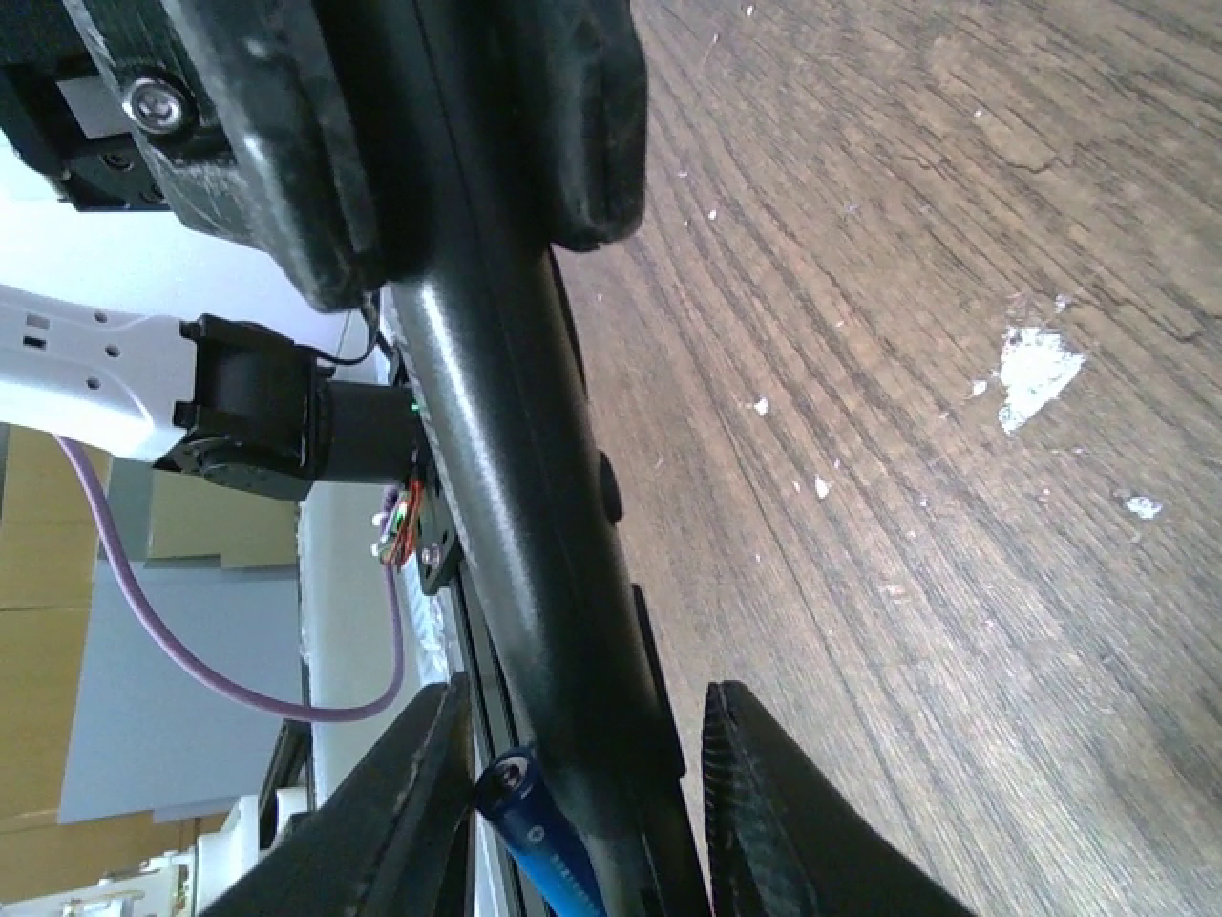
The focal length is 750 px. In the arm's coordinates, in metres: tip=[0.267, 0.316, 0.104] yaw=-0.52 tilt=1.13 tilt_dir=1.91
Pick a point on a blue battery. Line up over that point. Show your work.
Blue battery: pixel (516, 801)
Spot straight below the gripper: (619, 727)
Offset right in the picture ≈ 0.003 m
Offset up in the picture ≈ -0.007 m
Picture right, in the arm's axes = (cos(yaw), sin(yaw)) = (cos(-0.52), sin(-0.52)) = (0.868, -0.497)
Picture up, in the arm's axes = (-sin(yaw), cos(yaw)) = (0.497, 0.868)
Move = offset right · picture right + offset up · picture up = 0.003 · (0.868, -0.497) + (-0.007) · (0.497, 0.868) = (-0.001, -0.008) m
Target = tip + move = (0.267, 0.316) + (-0.001, -0.008) = (0.266, 0.308) m
Length of the move = √((-0.001)² + (-0.008)²) = 0.008 m
Lined up already (within 0.02 m)? 0.008 < 0.02, so yes
